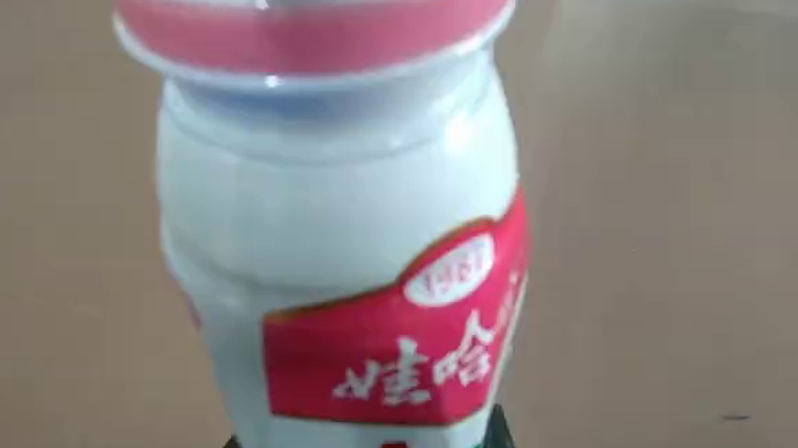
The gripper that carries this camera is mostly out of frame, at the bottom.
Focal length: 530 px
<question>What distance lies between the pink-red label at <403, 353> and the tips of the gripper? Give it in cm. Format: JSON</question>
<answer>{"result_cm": 9.8}</answer>
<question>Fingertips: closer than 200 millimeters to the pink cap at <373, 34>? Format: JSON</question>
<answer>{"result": true}</answer>
